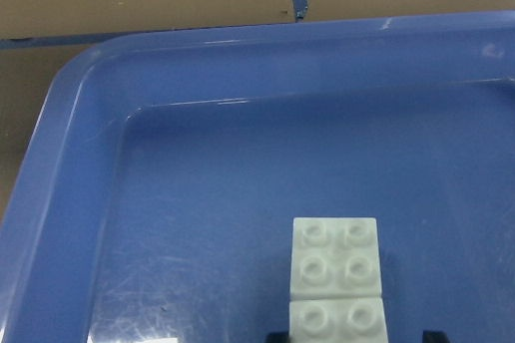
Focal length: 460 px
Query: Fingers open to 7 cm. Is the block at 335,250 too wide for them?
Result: Nope.
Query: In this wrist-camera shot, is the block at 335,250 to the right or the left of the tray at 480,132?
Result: Left.
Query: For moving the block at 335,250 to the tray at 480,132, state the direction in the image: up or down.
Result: Up.
